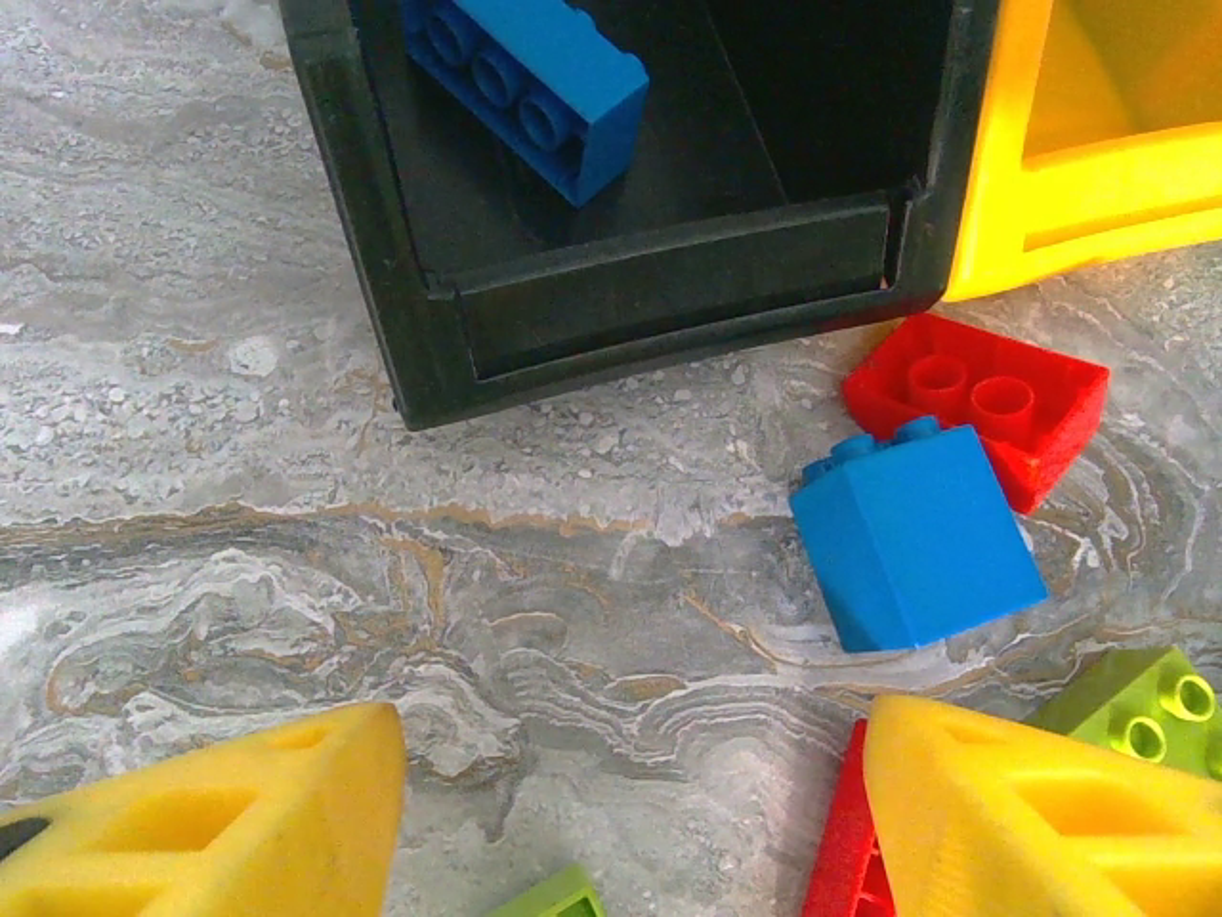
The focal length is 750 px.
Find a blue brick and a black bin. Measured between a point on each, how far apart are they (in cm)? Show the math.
Blue brick: pixel (919, 553), depth: about 14.7 cm
Black bin: pixel (592, 300), depth: about 14.2 cm
Gap across the image: about 8.0 cm
Depth gap = 14.7 - 14.2 = 0.5 cm
Straight-line distance = sqrt(gap across the image^2 + depth gap^2) = sqrt(8.0^2 + 0.5^2) = 8.0 cm
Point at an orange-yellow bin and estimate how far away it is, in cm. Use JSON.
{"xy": [1096, 163], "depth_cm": 16.2}
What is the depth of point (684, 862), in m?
0.153
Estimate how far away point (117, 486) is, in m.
0.158
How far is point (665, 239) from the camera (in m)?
0.143
